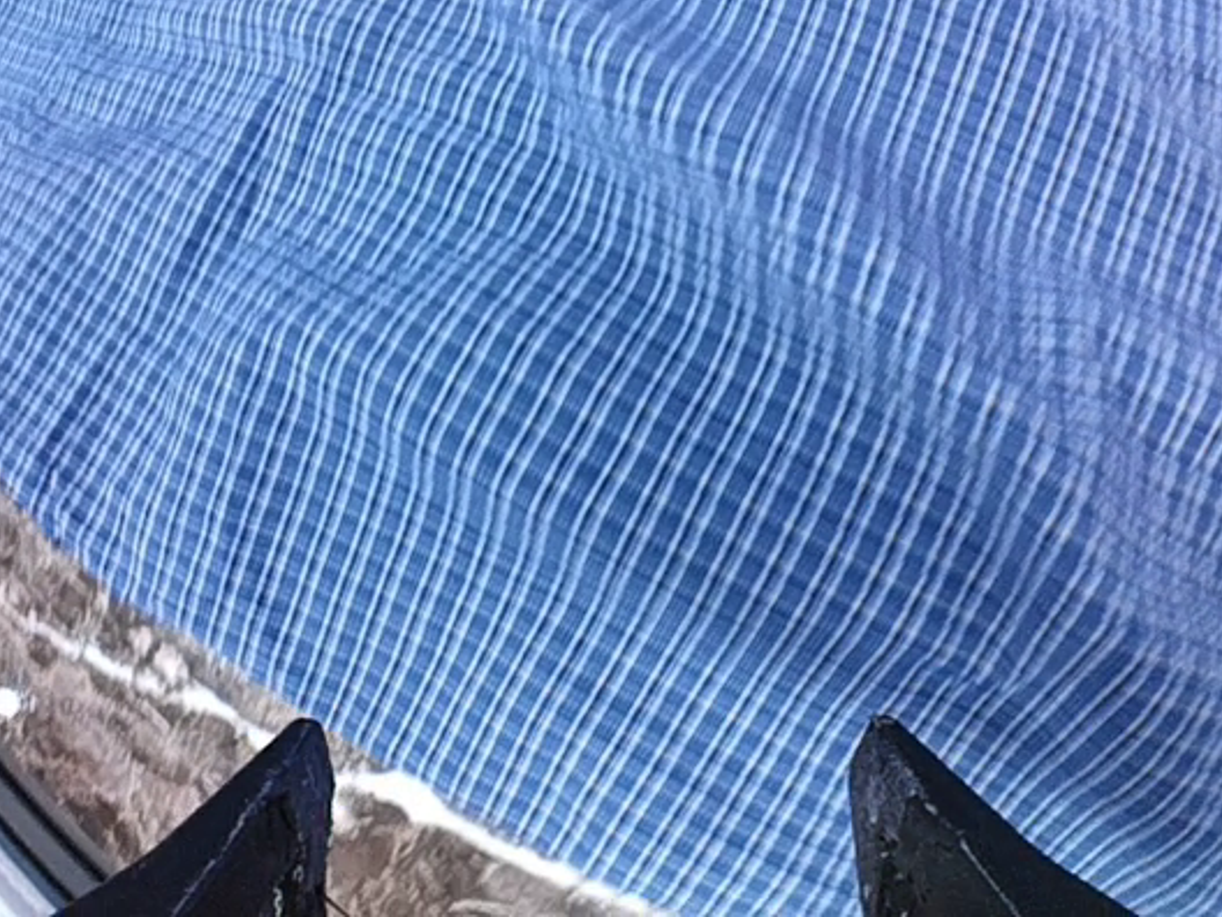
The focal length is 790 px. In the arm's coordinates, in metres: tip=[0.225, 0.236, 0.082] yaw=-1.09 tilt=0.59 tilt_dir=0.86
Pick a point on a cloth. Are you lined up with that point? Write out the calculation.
Cloth: pixel (660, 297)
Going straight down, the gripper lands at: (671, 644)
Offset right in the picture ~ -0.001 m
Offset up in the picture ~ 0.071 m
Picture right, in the arm's axes = (cos(yaw), sin(yaw)) = (cos(-1.09), sin(-1.09)) = (0.462, -0.887)
Picture up, in the arm's axes = (-sin(yaw), cos(yaw)) = (0.887, 0.462)
Move = offset right * picture right + offset up * picture up = -0.001 * (0.462, -0.887) + 0.071 * (0.887, 0.462) = (0.063, 0.034) m
New position = tip + move = (0.225, 0.236) + (0.063, 0.034) = (0.288, 0.270) m
Length of the move = sqrt(0.063**2 + 0.034**2) = 0.072 m
Lined up (within 0.02 m)? 0.072 >= 0.02, so no
